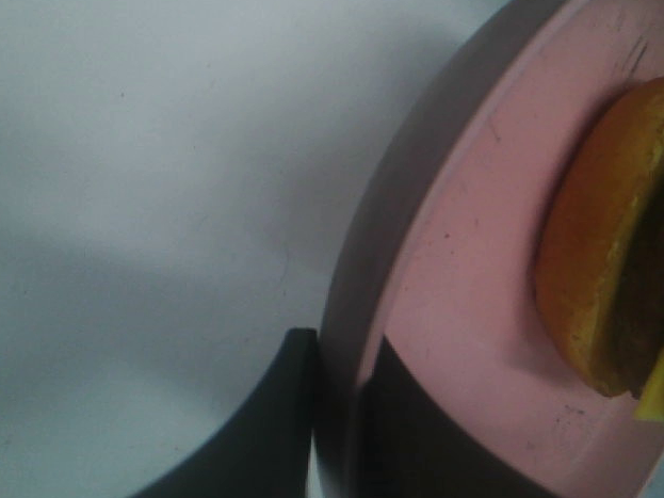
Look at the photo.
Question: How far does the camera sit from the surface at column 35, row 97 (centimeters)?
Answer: 16.1

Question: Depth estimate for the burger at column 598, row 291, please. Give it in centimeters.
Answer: 13.0

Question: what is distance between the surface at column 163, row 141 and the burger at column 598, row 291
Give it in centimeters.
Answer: 14.5

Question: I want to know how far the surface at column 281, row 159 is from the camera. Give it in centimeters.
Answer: 21.9

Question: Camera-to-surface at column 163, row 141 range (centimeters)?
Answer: 18.8

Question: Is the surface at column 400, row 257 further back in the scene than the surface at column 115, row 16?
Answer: Nope

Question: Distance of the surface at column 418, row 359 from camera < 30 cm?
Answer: Yep

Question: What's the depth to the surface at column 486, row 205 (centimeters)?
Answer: 12.8

